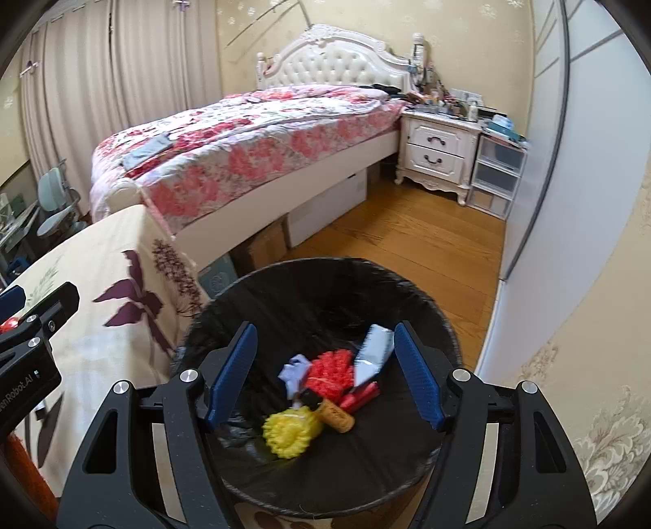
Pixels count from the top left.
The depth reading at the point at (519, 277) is 0.739 metres.
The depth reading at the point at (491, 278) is 1.014 metres.
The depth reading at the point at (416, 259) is 1.139 metres.
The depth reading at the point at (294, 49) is 1.828 metres.
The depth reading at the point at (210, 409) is 0.062 metres.
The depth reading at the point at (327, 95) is 1.397 metres.
